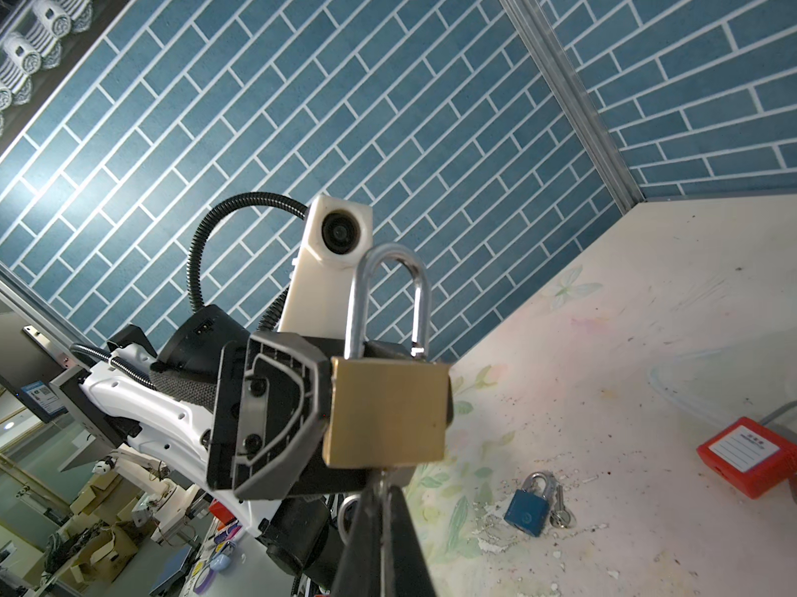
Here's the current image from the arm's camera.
Operator: After releasing the white label at pixel (x=743, y=448), which way in the camera image should the wrist move to get to the blue padlock at pixel (x=527, y=511), left or right?
Robot: Left
Operator: Answer true or false: the blue padlock at pixel (x=527, y=511) is to the right of the white label at pixel (x=743, y=448).
Robot: False
